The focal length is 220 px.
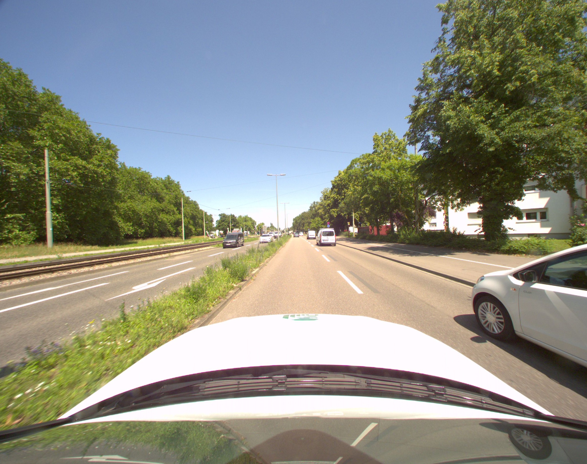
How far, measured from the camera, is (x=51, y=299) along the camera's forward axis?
19.2 feet

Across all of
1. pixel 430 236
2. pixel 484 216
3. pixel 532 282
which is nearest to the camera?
pixel 532 282

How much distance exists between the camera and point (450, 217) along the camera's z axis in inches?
938

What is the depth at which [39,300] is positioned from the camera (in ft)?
19.2

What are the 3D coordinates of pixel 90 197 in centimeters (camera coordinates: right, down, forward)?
(-2584, -407, 2744)

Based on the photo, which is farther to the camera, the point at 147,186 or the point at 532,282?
the point at 147,186

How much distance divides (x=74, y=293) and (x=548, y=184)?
1916 cm

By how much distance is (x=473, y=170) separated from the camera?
40.6ft

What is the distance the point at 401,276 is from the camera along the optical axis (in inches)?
289

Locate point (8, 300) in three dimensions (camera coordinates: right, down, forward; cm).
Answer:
(-791, 189, 602)

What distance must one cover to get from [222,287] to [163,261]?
482 inches

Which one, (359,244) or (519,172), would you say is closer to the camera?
(519,172)

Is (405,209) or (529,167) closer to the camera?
(529,167)

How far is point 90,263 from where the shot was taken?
541 inches

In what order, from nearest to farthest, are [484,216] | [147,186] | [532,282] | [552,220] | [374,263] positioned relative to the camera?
[532,282], [374,263], [484,216], [552,220], [147,186]

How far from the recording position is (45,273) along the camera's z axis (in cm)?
990

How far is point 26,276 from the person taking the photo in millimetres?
9167

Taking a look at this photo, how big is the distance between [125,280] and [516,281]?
10.7 meters

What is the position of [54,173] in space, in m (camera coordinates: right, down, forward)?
(-29.12, -6.76, 26.31)

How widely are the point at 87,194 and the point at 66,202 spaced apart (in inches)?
133

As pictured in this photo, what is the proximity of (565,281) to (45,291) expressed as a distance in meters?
12.0

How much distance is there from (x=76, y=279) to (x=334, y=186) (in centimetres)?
5511

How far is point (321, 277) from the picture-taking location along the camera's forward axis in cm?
738
